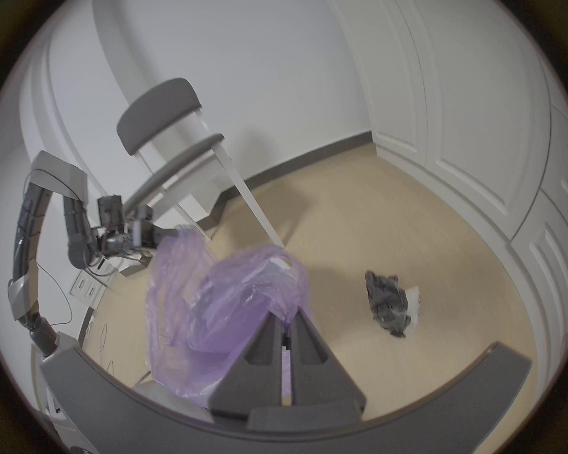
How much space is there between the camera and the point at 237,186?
39.6cm

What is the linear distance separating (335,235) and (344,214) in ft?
0.357

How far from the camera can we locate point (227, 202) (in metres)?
1.113

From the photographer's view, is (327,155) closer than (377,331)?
No

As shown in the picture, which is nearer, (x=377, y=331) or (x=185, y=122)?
(x=377, y=331)

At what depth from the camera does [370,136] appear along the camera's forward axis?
0.873 metres

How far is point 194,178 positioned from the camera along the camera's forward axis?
332 millimetres

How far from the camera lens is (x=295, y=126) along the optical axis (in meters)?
0.828

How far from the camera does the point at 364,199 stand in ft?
1.909

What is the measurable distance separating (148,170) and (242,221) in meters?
0.537

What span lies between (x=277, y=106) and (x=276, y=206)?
1.935ft

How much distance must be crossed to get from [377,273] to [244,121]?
988mm

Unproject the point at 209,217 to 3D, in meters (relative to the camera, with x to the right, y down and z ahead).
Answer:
(-0.450, -0.063, 0.877)

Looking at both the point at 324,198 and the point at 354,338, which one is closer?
the point at 354,338

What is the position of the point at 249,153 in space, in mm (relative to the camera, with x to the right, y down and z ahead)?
(-220, -472, 915)

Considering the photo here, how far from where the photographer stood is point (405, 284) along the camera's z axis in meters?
0.314

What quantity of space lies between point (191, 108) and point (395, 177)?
3.097 feet

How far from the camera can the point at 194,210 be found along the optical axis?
0.841 meters

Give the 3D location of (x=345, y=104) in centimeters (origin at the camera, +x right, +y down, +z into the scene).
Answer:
(37.4, -74.8, 74.1)

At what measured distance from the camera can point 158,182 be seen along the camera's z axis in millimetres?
284

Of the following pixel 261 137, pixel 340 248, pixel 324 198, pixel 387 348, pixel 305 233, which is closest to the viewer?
pixel 387 348

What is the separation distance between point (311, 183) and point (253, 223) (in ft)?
1.256

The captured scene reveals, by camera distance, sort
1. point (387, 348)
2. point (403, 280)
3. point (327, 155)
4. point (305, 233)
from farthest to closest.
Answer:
1. point (327, 155)
2. point (305, 233)
3. point (403, 280)
4. point (387, 348)
